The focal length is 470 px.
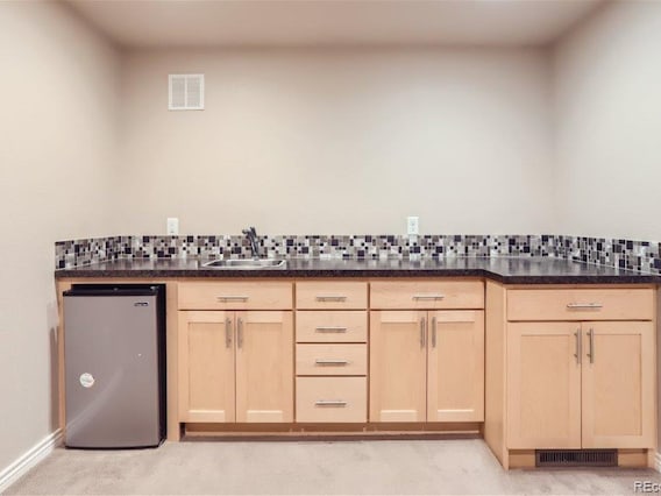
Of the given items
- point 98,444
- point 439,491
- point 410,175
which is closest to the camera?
point 439,491

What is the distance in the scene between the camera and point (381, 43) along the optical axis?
9.72 feet

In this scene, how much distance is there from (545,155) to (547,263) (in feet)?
2.61

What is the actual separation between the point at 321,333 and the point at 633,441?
1.49 m

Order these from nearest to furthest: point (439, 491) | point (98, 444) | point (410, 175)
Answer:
point (439, 491), point (98, 444), point (410, 175)

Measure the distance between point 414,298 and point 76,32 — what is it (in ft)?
7.58

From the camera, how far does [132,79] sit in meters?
3.04

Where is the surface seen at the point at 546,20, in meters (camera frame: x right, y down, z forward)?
(1.22, -1.28, 2.63)

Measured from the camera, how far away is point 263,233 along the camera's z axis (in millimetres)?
3026

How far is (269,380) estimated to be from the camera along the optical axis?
7.89ft

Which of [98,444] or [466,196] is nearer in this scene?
[98,444]

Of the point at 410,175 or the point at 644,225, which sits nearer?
the point at 644,225

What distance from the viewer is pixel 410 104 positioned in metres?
3.01

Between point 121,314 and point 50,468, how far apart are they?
750mm

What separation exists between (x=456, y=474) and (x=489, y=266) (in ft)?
3.49

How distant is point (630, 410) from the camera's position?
206cm

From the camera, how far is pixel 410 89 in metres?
3.00

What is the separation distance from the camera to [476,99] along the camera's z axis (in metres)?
3.01

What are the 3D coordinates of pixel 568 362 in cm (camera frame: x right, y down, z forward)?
(106, 51, 208)

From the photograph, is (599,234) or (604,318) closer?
(604,318)

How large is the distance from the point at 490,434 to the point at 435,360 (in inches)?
17.5

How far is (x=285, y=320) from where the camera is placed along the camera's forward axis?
240 centimetres

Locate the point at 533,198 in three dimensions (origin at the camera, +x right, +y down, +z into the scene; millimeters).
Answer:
(1315, -320, 3026)
